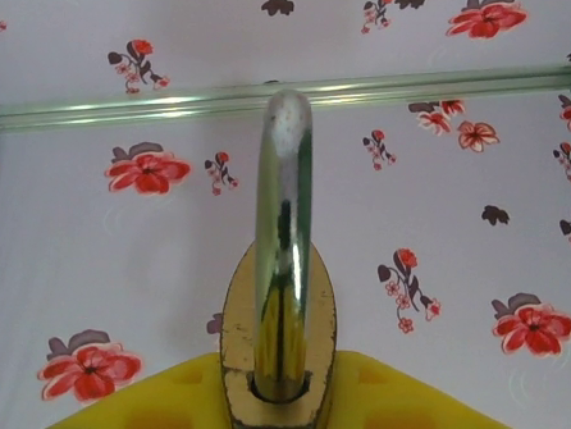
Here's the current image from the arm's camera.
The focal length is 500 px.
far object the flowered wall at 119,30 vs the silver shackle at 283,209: flowered wall
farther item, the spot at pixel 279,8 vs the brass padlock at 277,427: spot at pixel 279,8
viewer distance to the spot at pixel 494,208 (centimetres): 76.5
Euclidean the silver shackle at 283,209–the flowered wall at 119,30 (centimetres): 62.9
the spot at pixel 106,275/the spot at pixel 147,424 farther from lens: spot at pixel 106,275
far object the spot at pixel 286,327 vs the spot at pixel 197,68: spot at pixel 197,68
